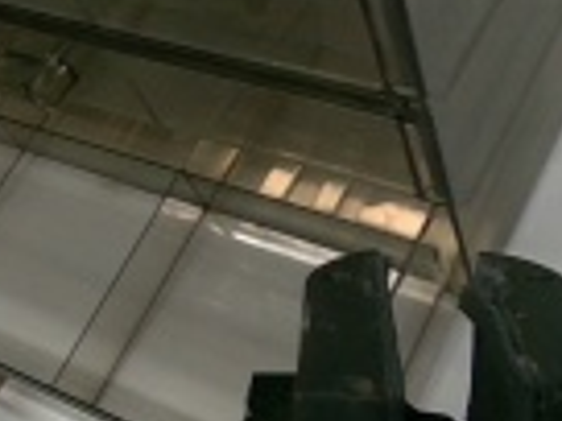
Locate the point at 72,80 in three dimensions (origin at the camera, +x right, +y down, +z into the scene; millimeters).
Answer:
(-50, -31, 224)

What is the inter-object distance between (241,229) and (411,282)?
0.052 meters

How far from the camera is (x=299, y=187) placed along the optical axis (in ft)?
0.698

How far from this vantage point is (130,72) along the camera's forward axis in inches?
8.24

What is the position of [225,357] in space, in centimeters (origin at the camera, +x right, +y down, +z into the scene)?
(-1.3, 3.7, 22.6)

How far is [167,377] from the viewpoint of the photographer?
8.99 inches

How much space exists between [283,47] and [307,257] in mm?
80

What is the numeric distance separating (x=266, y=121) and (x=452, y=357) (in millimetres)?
69

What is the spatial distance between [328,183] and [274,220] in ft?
0.121

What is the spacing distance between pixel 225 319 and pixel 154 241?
3.6cm

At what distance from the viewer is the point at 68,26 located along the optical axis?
0.677ft

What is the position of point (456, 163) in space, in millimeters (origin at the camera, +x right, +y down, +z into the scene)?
(35, -9, 174)

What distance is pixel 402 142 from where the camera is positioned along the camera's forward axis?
0.172 m

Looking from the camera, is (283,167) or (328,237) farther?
(328,237)

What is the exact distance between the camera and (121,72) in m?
0.211

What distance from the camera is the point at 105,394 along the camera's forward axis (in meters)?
0.231

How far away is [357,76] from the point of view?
163 mm

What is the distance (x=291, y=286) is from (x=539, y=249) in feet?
0.207

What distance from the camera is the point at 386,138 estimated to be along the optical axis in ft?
0.570
